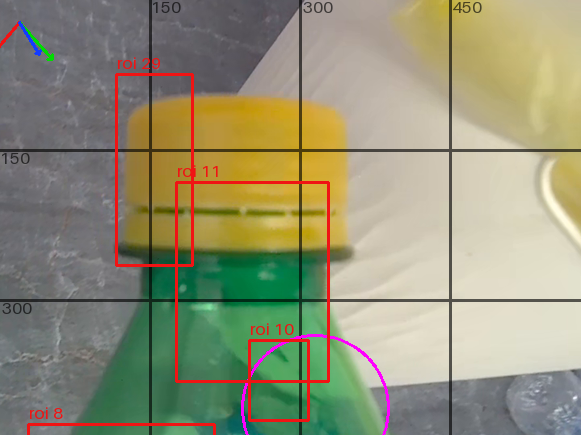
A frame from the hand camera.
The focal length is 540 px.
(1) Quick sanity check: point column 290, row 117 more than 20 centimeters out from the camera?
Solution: no
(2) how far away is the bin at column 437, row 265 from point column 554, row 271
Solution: about 4.1 centimeters
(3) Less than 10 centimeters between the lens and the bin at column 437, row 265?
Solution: no
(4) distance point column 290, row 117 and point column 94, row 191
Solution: about 31.6 centimeters
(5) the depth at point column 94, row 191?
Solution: about 35.7 centimeters
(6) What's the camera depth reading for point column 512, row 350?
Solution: about 24.8 centimeters
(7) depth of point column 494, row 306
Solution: about 22.7 centimeters
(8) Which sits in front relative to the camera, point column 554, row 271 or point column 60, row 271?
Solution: point column 554, row 271
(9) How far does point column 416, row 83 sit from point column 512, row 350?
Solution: about 12.1 centimeters
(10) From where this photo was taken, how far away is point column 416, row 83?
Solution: about 19.8 centimeters
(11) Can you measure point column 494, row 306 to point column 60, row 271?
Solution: about 24.3 centimeters
